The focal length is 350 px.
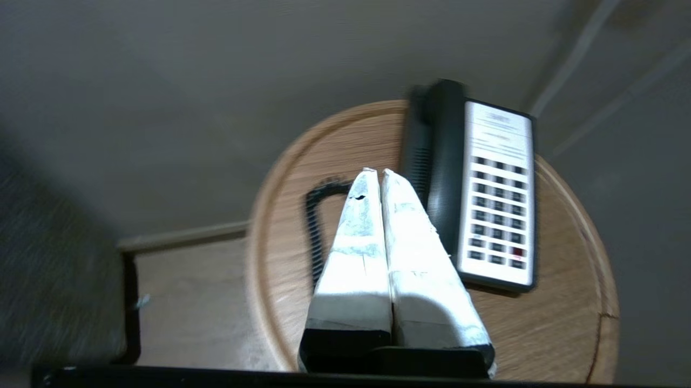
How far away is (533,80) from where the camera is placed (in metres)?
0.63

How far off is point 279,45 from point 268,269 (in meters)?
0.27

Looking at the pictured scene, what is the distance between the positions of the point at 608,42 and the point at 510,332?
533mm

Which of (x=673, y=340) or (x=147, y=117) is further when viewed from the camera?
(x=673, y=340)

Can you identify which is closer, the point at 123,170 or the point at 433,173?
the point at 433,173

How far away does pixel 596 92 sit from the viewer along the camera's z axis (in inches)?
28.40

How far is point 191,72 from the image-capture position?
43.1 centimetres

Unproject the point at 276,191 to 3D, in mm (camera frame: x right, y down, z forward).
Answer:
(-72, -8, 371)

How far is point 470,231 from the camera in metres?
0.35

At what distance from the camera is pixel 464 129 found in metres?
0.35

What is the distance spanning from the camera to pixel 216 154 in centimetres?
60.1

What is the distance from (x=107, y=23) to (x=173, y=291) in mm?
710

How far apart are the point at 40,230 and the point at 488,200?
1.904 ft

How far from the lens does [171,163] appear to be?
23.23 inches

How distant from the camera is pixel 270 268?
0.34 meters

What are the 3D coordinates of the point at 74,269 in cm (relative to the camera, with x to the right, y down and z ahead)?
(-42.8, 11.2, 55.2)

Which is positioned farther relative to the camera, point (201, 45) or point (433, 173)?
point (201, 45)
